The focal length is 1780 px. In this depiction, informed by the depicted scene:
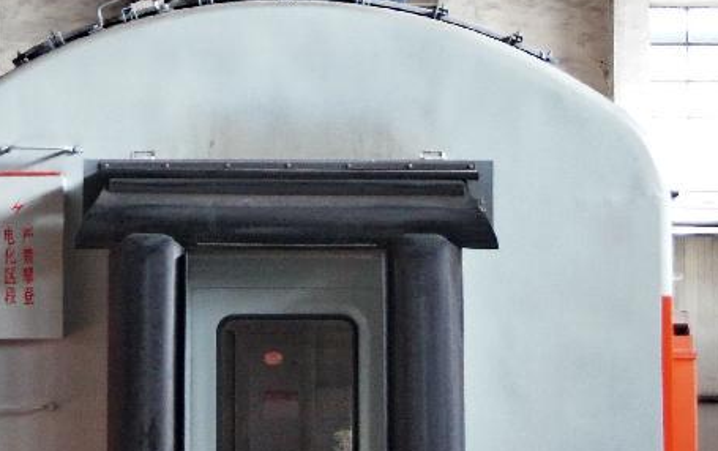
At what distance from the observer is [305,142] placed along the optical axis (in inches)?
240

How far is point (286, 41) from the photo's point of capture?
6174 mm

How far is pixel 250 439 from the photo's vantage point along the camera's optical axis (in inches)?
235

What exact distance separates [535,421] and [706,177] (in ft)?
52.4

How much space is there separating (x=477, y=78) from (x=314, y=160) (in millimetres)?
650

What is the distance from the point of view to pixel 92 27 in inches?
250

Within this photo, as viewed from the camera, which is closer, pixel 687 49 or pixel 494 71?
pixel 494 71

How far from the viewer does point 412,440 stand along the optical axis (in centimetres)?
570

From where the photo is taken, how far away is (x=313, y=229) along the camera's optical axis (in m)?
5.77

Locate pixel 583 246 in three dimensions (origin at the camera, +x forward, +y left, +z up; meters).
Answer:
(6.07, -0.76, -0.07)

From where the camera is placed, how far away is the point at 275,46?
6.17m

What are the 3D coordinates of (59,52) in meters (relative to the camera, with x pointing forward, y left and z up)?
(6.17, 1.04, 0.60)

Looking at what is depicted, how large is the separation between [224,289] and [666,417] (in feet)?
5.05

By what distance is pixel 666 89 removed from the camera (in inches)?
846

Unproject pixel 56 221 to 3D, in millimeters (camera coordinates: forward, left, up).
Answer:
(5998, 1025, 13)

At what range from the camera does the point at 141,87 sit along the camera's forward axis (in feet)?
20.1

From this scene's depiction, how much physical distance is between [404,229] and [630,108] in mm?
15384

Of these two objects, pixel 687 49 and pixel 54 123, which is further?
pixel 687 49

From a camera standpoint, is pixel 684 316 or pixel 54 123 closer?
pixel 54 123

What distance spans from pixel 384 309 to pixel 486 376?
0.43 metres

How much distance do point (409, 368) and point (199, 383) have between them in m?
0.73
